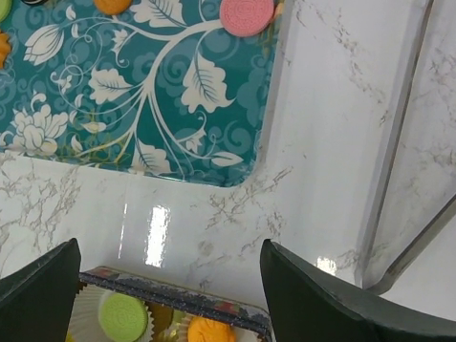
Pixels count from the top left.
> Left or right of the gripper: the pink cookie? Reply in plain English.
The pink cookie is positioned to the gripper's right.
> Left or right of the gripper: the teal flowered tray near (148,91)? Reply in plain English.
The teal flowered tray is positioned to the gripper's left.
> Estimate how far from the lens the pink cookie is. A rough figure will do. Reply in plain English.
The distance from the camera to the pink cookie comes out to 31 cm.
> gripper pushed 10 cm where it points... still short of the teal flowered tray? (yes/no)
yes
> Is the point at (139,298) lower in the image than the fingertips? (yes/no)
Yes.
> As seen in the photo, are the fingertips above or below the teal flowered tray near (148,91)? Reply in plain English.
In the photo, the fingertips are below the teal flowered tray near (148,91).
